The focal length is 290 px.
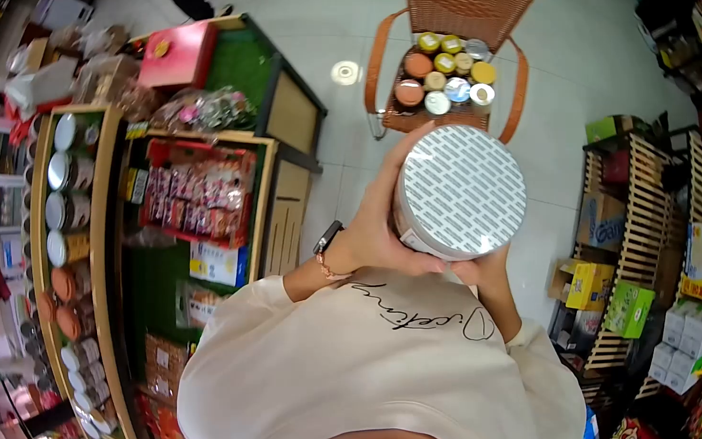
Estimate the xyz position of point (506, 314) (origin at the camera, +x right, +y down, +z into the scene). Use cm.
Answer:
(19.4, 11.7, 31.1)

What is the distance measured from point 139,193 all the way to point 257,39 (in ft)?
2.419

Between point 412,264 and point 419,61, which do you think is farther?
point 419,61

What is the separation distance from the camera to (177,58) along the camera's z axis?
34.97 inches

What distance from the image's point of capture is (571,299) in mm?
1103

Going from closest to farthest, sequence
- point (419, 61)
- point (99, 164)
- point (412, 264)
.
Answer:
1. point (412, 264)
2. point (99, 164)
3. point (419, 61)

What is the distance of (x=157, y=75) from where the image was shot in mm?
881

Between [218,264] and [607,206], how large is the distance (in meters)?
1.836

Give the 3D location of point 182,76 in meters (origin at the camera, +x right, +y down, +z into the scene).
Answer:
(-0.649, -0.554, 0.893)

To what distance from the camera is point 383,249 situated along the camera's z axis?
0.248m

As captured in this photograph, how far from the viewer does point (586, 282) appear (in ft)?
3.502

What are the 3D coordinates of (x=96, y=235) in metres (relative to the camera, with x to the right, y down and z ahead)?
(-0.651, 0.044, 0.533)

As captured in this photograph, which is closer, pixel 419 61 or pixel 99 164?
pixel 99 164

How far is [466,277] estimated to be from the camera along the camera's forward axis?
0.213 meters

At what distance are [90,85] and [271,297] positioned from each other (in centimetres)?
166.6

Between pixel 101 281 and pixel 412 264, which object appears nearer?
pixel 412 264

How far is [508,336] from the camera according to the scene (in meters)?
0.330

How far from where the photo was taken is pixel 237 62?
97.7 cm

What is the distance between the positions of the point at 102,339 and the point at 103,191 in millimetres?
422

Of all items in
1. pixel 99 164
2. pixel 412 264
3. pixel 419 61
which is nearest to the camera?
pixel 412 264

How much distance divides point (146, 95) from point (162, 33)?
0.317 metres

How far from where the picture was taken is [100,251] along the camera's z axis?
1.811 ft

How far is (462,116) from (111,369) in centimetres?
147.3
